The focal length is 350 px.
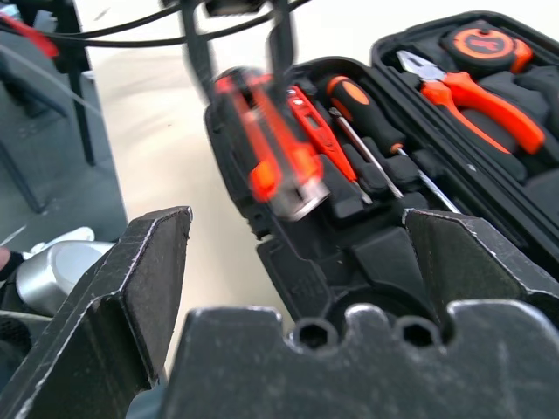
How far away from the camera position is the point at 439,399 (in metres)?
0.040

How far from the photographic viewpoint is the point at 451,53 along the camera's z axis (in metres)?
0.293

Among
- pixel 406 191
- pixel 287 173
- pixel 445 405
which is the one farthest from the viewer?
pixel 406 191

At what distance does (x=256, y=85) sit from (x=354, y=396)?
0.614ft

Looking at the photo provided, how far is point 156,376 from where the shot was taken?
0.069 m

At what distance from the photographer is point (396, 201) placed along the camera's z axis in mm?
214

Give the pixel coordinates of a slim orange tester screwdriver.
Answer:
(314,131)

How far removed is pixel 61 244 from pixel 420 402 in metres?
0.412

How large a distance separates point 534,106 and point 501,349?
27.2 cm

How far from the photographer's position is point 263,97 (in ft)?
0.649

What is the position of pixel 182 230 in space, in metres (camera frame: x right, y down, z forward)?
(-0.026, 0.007, 0.096)

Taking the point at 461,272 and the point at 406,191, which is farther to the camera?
the point at 406,191

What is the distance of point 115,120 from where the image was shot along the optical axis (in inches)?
12.37

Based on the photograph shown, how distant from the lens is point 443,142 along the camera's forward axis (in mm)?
233

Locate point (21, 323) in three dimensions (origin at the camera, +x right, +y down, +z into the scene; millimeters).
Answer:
(-219, 101, 293)

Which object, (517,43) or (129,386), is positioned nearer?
(129,386)

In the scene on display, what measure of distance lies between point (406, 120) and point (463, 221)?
19.5 centimetres

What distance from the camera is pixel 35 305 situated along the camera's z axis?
332 millimetres
